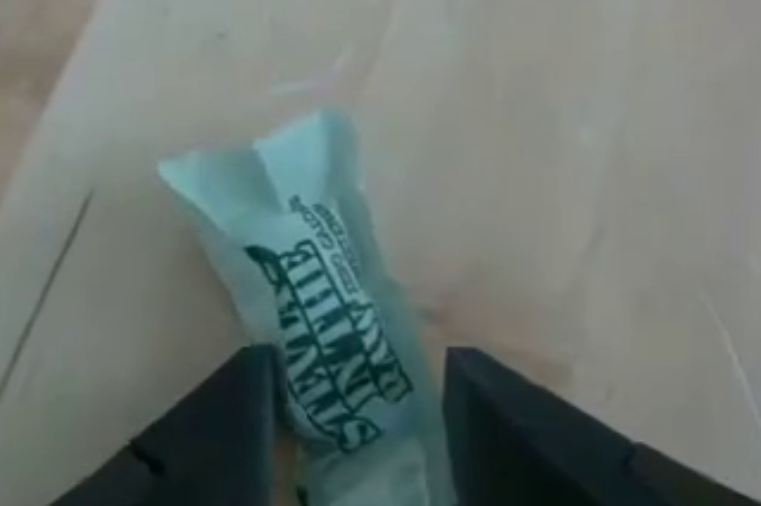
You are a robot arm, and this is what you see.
Relative to the end effector, the flatter packet near (272, 193) falls on the left.
The vertical component of the flatter packet near (272, 193)'s offset from the gripper axis, in the wrist image, is 0.03 metres up.
